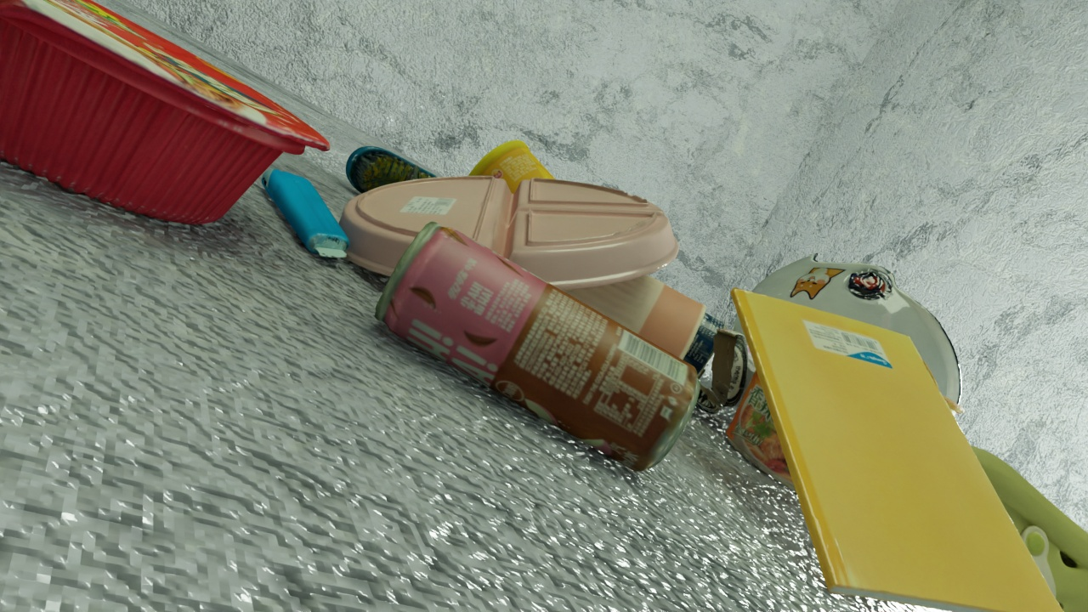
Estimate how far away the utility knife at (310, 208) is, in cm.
49.0
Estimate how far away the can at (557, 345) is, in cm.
36.9
